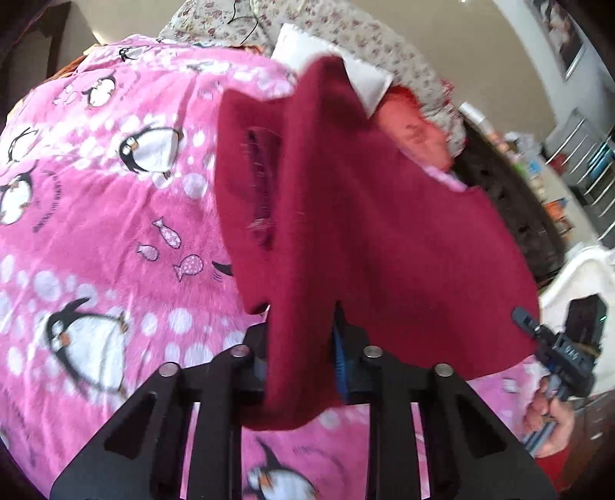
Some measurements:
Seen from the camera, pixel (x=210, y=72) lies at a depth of 17.1 centimetres.
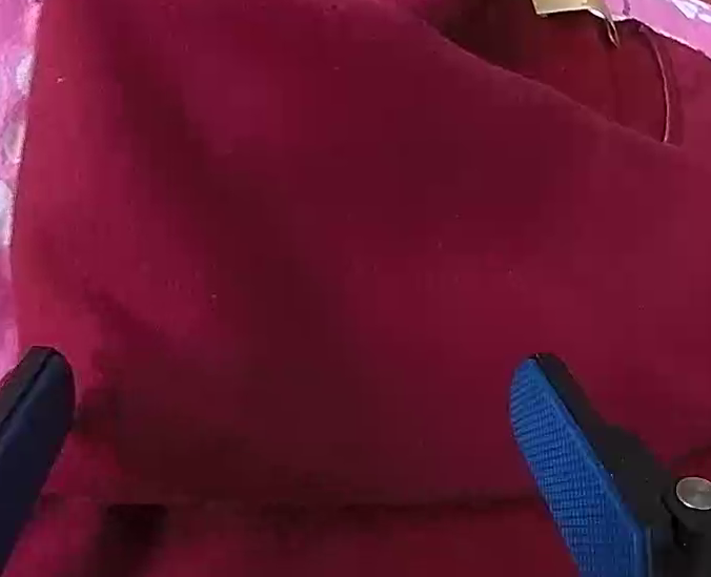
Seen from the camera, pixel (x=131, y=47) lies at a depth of 13.9 centimetres.
